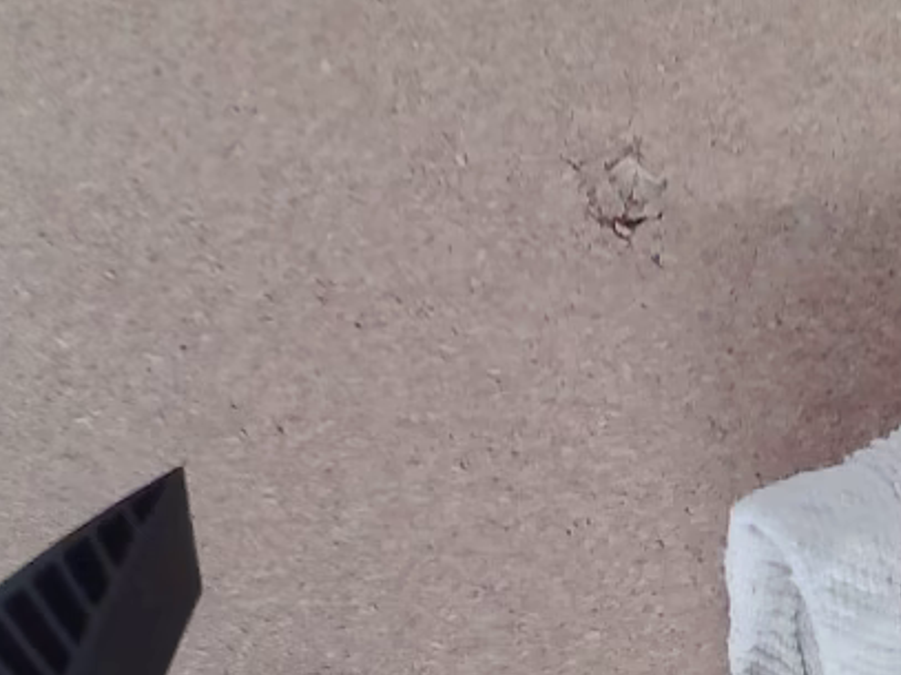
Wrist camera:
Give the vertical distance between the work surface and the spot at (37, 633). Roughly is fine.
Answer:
92 millimeters
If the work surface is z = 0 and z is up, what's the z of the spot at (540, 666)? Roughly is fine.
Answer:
0 millimeters
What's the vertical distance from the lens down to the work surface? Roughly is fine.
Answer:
189 millimeters
